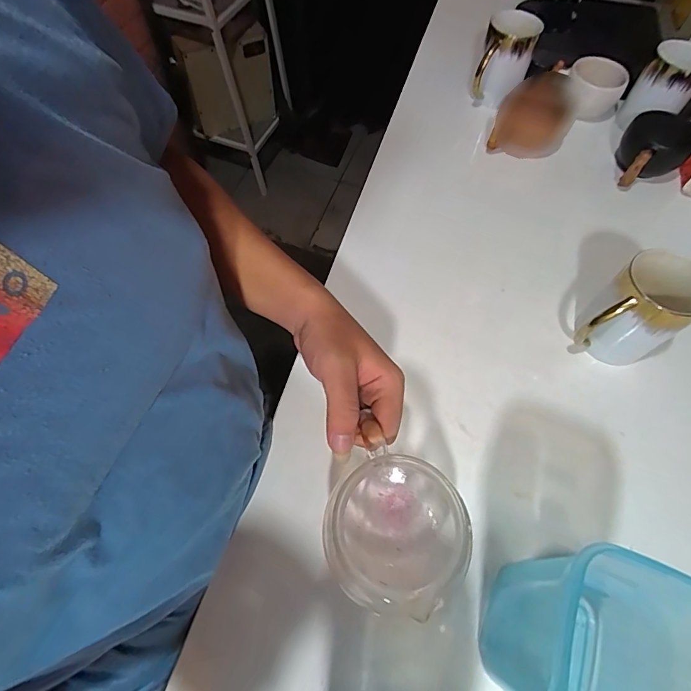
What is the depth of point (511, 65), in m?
0.599
